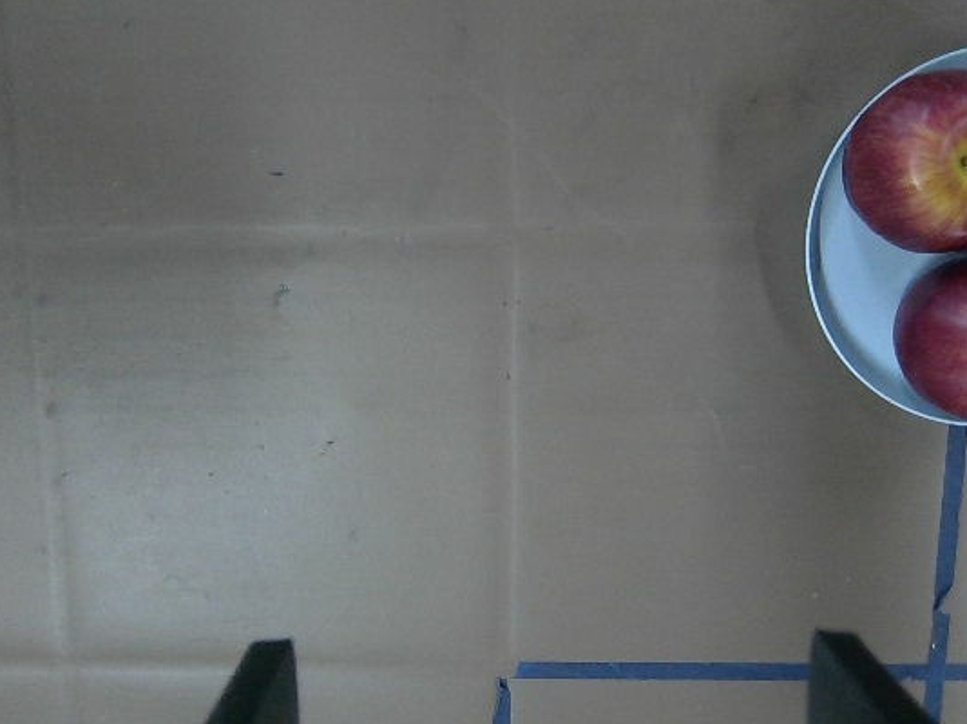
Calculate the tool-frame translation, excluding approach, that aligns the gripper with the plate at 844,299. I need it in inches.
Move the gripper 6.4 in right and 2.3 in up.
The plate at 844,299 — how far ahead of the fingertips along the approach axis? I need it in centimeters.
Looks like 26.0 cm.
